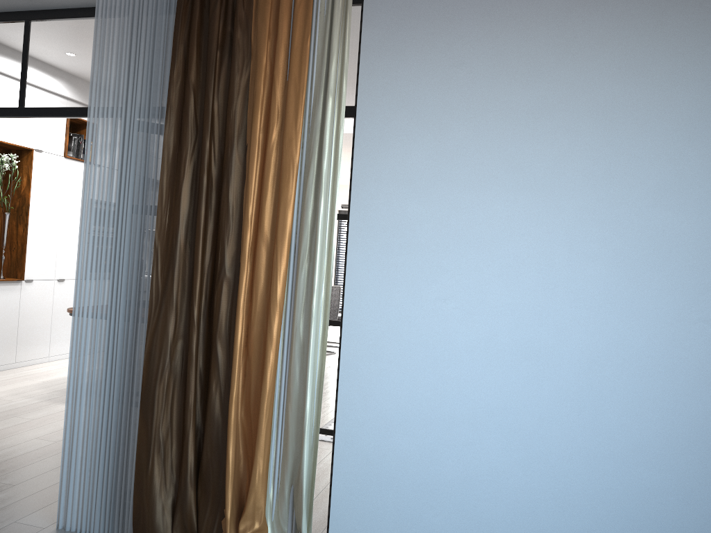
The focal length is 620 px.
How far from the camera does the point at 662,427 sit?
237cm

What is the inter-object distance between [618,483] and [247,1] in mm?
2585

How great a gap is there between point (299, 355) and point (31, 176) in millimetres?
5327

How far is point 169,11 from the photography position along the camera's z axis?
2960 millimetres

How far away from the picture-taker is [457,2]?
264cm

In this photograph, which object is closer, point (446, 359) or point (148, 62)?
point (446, 359)

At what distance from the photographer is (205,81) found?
283 cm

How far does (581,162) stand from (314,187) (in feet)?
3.66

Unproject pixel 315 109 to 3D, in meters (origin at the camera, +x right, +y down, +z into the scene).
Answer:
(-0.18, -0.62, 2.72)

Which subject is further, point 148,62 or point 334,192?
point 148,62

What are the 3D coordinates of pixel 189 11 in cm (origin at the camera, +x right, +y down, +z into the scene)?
(-77, -111, 286)

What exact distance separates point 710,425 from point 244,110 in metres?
2.31

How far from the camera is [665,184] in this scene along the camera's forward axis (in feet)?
7.87

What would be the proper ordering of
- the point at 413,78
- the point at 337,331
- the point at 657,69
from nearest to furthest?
the point at 657,69
the point at 413,78
the point at 337,331

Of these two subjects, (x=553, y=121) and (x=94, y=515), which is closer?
(x=553, y=121)

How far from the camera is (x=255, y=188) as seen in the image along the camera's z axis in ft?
9.10

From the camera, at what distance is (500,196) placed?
2.56 m

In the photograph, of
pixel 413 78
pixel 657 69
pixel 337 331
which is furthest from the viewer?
pixel 337 331

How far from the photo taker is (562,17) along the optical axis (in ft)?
8.27

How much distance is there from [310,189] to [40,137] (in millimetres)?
5365

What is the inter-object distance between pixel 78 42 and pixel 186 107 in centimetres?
111

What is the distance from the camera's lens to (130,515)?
9.53 ft

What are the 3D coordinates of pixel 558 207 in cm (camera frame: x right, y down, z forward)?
(83, -17, 250)
